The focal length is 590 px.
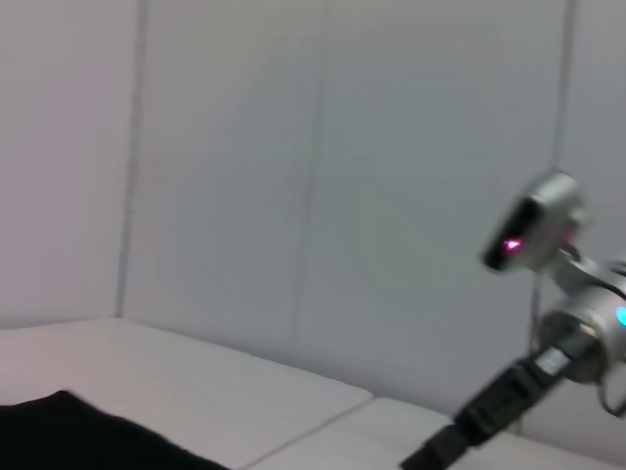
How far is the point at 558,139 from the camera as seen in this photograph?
801 millimetres

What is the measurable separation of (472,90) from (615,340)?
46.2 centimetres

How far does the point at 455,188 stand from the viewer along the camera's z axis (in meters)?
0.868

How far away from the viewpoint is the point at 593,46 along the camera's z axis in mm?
781

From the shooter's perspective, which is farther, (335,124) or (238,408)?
(335,124)

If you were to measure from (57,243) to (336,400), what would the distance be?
579 mm

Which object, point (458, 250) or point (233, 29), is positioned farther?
point (233, 29)

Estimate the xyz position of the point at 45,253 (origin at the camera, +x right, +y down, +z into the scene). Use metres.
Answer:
(-0.459, 0.026, 1.056)

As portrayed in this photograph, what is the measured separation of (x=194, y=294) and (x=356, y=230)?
345 millimetres

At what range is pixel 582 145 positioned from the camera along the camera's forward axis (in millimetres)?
788

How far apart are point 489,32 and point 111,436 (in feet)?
2.325

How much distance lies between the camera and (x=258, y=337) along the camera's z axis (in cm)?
103.3

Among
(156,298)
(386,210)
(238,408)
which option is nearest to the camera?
(238,408)

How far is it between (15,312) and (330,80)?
0.660 metres

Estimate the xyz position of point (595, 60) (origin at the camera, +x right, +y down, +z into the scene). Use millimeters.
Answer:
(373, -231, 779)

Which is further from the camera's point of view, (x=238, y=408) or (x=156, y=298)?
(x=156, y=298)

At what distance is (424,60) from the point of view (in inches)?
35.01

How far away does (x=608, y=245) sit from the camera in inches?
30.53

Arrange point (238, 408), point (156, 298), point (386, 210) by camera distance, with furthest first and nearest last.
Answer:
point (156, 298) > point (386, 210) > point (238, 408)

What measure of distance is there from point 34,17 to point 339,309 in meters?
0.694

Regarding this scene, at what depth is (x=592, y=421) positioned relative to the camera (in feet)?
2.586

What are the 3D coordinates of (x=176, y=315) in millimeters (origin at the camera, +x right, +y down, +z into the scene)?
(-244, 145, 1119)

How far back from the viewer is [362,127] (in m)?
0.936
